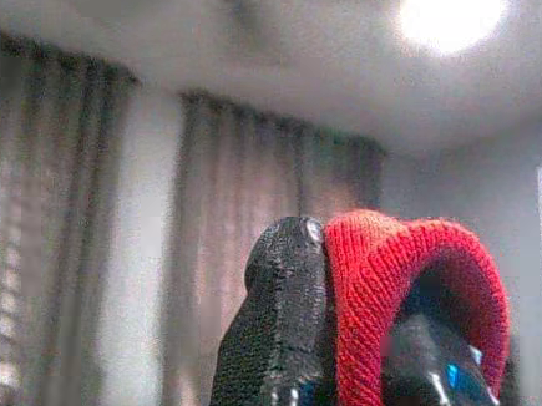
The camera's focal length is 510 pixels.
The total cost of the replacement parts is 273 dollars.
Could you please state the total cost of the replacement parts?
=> 273 dollars
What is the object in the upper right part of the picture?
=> It is a lit ceiling light.
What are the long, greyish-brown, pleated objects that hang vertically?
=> They are curtains.
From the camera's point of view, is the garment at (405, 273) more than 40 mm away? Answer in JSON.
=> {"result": true}
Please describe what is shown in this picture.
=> A black gripper holds a red ribbed knit item in a room with grey-brown curtains, pale walls and a bright light on the ceiling.
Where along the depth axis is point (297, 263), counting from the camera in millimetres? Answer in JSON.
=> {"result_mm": 68}
